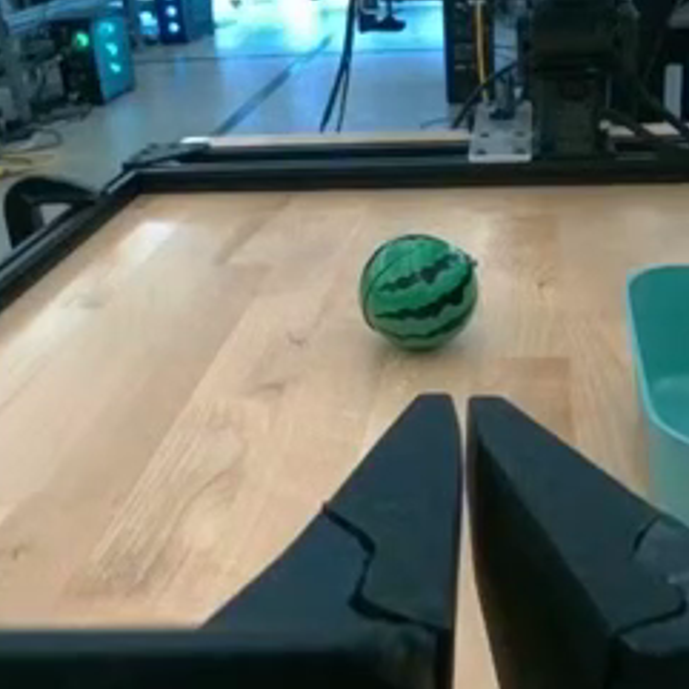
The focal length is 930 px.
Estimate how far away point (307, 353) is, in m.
0.499
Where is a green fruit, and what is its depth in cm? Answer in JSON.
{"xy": [421, 273], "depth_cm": 46.3}
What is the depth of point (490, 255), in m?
0.606
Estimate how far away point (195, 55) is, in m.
5.214
